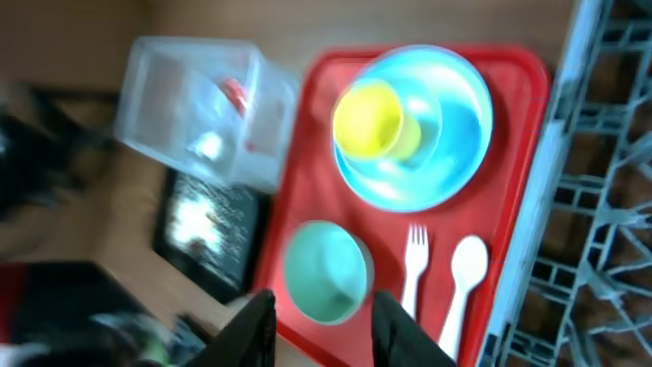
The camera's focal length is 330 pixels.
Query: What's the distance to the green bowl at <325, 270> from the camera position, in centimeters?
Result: 44.3 cm
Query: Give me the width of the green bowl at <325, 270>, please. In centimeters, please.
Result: 11.6 cm
